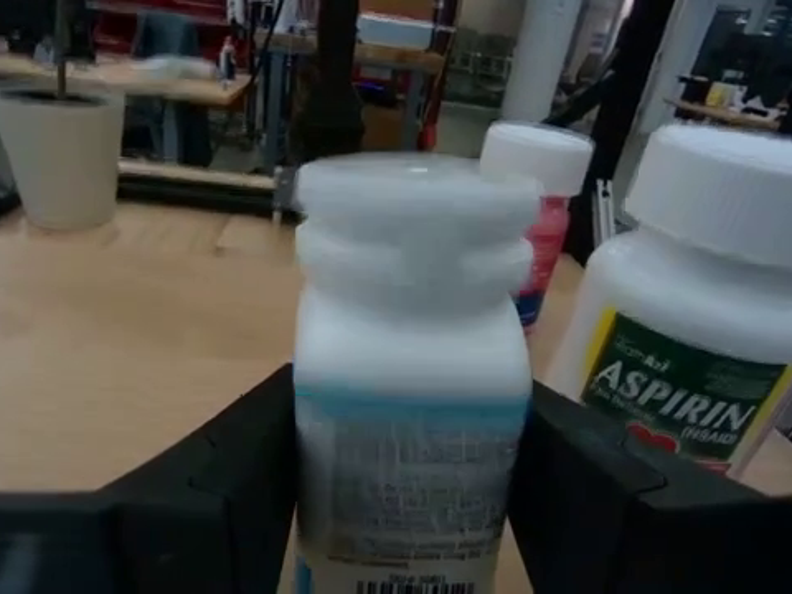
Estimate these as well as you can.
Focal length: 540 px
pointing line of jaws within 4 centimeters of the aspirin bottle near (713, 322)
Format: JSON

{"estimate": false}

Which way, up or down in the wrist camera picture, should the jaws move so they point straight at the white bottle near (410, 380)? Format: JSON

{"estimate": "up"}

